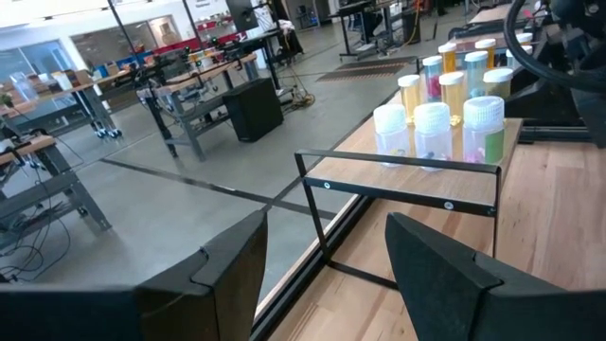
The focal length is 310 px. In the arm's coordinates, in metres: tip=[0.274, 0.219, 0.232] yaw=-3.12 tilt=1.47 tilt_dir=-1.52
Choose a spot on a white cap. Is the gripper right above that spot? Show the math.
White cap: at (432, 113)
Going straight down, the gripper lands: below the picture
Gap right in the picture ~ 0.101 m
Gap up in the picture ~ 0.189 m
Picture right, in the arm's axes = (cos(yaw), sin(yaw)) = (cos(-3.12), sin(-3.12)) = (-1.000, -0.022)
Picture up, in the arm's axes = (-sin(yaw), cos(yaw)) = (0.022, -1.000)
Move = gap right * picture right + gap up * picture up = 0.101 * (-1.000, -0.022) + 0.189 * (0.022, -1.000) = (-0.097, -0.191) m
Goal = tip + move = (0.274, 0.219) + (-0.097, -0.191) = (0.177, 0.028) m
Length of the move = sqrt((-0.097)**2 + (-0.191)**2) = 0.214 m
Lined up (within 0.02 m)? 0.214 >= 0.02, so no
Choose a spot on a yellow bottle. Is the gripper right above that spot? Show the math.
Yellow bottle: at (451, 80)
Going straight down, the gripper lands: below the picture
Gap right in the picture ~ 0.153 m
Gap up in the picture ~ 0.271 m
Picture right, in the arm's axes = (cos(yaw), sin(yaw)) = (cos(-3.12), sin(-3.12)) = (-1.000, -0.022)
Picture up, in the arm's axes = (-sin(yaw), cos(yaw)) = (0.022, -1.000)
Move = gap right * picture right + gap up * picture up = 0.153 * (-1.000, -0.022) + 0.271 * (0.022, -1.000) = (-0.147, -0.274) m
Goal = tip + move = (0.274, 0.219) + (-0.147, -0.274) = (0.127, -0.055) m
Length of the move = sqrt((-0.147)**2 + (-0.274)**2) = 0.311 m
Lined up (within 0.02 m)? 0.311 >= 0.02, so no
